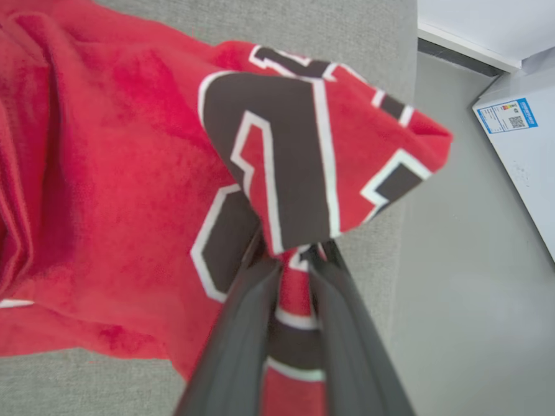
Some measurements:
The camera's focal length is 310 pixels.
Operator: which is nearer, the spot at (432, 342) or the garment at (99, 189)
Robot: It looks like the garment at (99, 189) is nearer.
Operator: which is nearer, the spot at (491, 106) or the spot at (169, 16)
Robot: It looks like the spot at (169, 16) is nearer.
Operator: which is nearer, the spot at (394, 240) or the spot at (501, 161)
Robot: It looks like the spot at (394, 240) is nearer.
